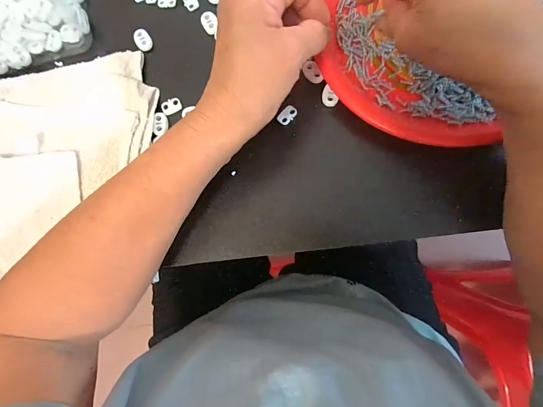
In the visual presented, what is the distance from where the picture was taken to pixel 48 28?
0.328 m

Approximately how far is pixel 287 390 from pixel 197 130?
191 millimetres

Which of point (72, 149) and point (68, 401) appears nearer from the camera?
point (68, 401)

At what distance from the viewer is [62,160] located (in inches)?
11.54

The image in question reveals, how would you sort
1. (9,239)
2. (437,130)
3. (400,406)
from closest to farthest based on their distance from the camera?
(400,406) → (437,130) → (9,239)

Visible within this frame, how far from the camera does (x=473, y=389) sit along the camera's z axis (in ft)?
0.773

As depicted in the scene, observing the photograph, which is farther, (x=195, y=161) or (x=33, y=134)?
(x=33, y=134)

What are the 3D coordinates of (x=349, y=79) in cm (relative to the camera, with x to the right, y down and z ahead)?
(6.8, -10.9, 28.0)

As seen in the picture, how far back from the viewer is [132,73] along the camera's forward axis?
0.309m

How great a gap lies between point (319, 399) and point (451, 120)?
237 millimetres

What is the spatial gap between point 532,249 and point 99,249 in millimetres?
305

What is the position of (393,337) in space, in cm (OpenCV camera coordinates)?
(10.7, 11.8, 28.2)

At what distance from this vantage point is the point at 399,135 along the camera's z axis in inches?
10.17

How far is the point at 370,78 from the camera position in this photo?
283 mm

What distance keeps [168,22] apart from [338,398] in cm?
36.2

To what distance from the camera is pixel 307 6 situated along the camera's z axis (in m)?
0.238

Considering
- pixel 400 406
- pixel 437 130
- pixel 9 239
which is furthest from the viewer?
pixel 9 239

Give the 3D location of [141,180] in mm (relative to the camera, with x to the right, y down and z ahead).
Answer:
(-90, -16, 221)

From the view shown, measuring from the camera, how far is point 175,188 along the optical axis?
0.224m

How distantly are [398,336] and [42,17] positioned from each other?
46.8cm

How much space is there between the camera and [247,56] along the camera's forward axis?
19.8 centimetres

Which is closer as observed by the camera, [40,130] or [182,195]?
[182,195]

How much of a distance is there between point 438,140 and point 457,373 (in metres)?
0.184
